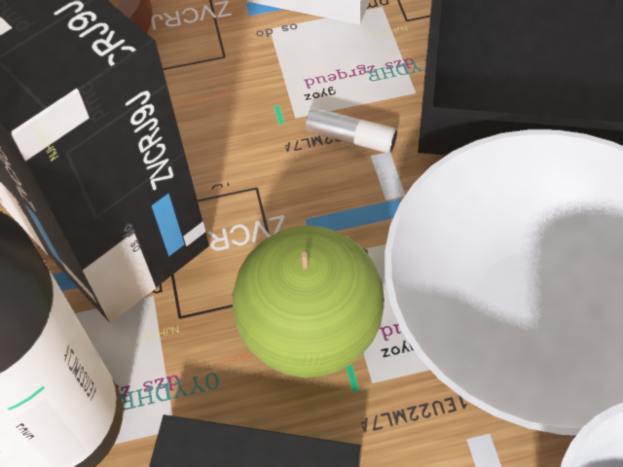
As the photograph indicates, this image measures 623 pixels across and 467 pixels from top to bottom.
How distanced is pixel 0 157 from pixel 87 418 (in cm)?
11.7

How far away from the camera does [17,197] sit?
41.7cm

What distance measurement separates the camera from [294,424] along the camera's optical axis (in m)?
0.417

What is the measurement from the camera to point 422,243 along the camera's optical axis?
0.438 m

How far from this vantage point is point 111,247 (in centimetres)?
40.7

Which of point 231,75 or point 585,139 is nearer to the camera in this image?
point 585,139

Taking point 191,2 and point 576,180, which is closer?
point 576,180

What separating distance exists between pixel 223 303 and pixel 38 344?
0.476ft

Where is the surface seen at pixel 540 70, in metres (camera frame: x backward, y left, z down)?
(-0.522, -0.134, -0.095)

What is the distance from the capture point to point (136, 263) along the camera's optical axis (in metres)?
0.430

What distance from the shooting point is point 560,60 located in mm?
526

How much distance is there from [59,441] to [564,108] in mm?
324

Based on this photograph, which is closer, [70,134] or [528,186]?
[70,134]

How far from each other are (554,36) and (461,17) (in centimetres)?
5.7

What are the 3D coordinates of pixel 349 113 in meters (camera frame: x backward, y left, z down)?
(-0.515, -0.022, -0.069)

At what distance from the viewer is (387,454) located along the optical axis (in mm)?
408

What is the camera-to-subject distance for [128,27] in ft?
1.127
